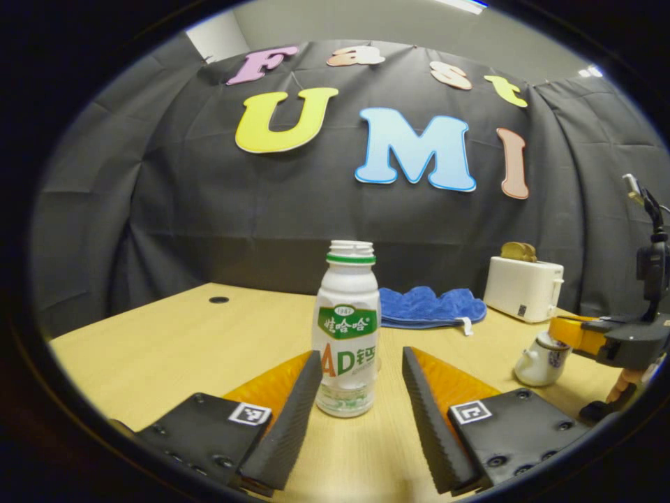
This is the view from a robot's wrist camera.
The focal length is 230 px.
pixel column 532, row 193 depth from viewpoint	56.6 centimeters
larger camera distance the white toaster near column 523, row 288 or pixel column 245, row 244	pixel column 245, row 244
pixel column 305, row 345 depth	37.6 centimeters
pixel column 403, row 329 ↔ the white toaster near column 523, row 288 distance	36.1 centimeters
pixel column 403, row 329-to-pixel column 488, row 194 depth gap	13.4 centimeters
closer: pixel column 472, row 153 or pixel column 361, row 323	pixel column 361, row 323
